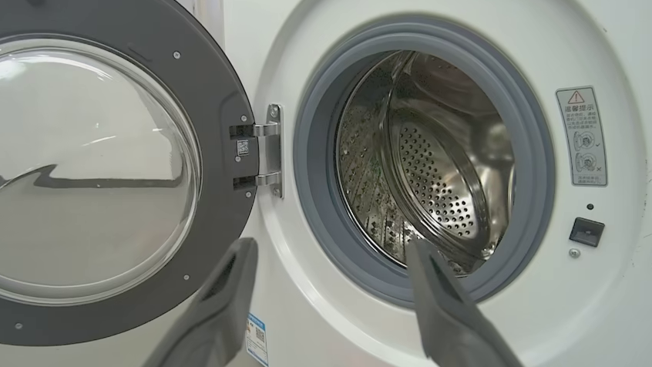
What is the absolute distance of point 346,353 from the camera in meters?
0.54

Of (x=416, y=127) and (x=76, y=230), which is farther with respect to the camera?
(x=416, y=127)

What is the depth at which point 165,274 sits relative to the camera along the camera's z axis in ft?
1.66

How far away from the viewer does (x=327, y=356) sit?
1.890 ft

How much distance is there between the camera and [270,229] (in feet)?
1.96

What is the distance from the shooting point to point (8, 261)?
15.66 inches

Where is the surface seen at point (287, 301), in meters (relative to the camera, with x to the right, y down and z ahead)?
(-0.067, 0.195, 0.617)

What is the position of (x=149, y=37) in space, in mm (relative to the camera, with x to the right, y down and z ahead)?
(-199, -164, 416)

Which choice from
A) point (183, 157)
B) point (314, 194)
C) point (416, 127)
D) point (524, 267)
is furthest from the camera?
point (416, 127)

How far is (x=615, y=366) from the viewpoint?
0.31 metres

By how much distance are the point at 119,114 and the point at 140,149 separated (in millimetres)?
45

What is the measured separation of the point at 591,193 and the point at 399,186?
1.520 feet

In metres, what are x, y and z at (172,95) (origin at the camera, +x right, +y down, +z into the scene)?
(-0.184, -0.103, 0.440)

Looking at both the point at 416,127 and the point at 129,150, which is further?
the point at 416,127

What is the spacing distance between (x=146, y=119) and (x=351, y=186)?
1.061ft

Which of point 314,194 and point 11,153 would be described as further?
point 314,194

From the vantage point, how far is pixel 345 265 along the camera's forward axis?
0.53m

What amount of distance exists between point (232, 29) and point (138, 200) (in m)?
0.27

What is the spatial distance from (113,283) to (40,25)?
30.5 cm

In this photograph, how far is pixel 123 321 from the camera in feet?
1.62

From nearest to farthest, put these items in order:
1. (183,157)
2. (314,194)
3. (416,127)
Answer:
(183,157) → (314,194) → (416,127)

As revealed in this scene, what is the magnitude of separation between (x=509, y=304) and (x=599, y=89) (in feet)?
0.71

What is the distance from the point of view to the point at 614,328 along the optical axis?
1.014ft
